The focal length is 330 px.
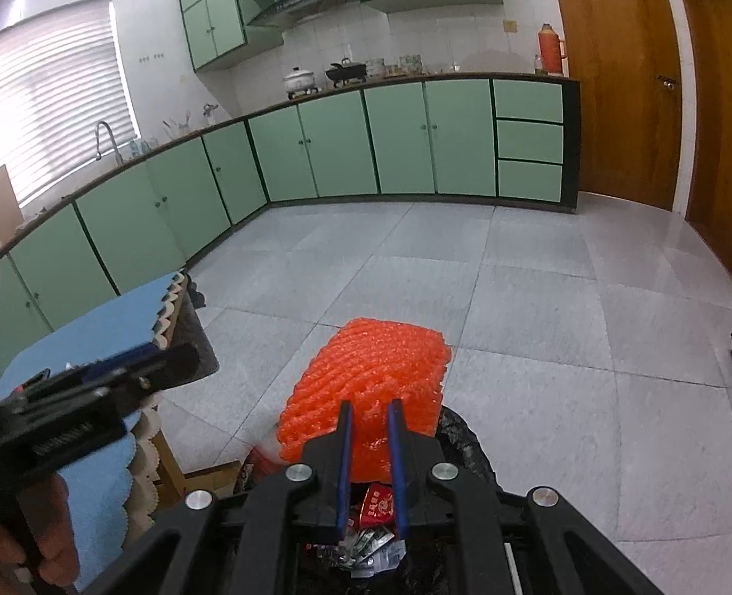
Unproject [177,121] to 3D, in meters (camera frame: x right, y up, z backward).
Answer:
(-1.498, 1.446, -2.025)

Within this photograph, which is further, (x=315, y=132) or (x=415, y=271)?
(x=315, y=132)

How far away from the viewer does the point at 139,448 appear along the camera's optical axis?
0.675 feet

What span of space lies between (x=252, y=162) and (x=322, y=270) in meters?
1.36

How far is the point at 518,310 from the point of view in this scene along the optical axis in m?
1.03

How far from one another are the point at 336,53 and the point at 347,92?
74.9 cm

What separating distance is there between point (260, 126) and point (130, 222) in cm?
115.8

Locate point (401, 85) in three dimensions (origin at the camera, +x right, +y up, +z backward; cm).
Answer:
(19.4, 120.6, -156.1)

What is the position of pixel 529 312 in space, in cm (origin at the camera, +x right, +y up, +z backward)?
(55.3, -4.2, -101.5)

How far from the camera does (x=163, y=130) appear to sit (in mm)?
1940

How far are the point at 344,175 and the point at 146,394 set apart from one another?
2.13 metres

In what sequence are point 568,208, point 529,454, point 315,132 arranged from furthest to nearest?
point 315,132, point 568,208, point 529,454

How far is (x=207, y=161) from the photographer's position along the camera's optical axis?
1.86m

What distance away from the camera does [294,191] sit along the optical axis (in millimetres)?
2313

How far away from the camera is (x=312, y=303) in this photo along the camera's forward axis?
127.6 cm

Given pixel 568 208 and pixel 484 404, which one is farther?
pixel 568 208

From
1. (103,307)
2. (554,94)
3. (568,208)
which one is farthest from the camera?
(568,208)

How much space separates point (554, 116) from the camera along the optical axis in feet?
4.31

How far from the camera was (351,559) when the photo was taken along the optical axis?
0.45 metres

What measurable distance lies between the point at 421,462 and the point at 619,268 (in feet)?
4.96

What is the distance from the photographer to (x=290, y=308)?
1.28m

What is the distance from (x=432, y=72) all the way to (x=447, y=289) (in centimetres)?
165.7

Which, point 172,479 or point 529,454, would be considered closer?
point 172,479
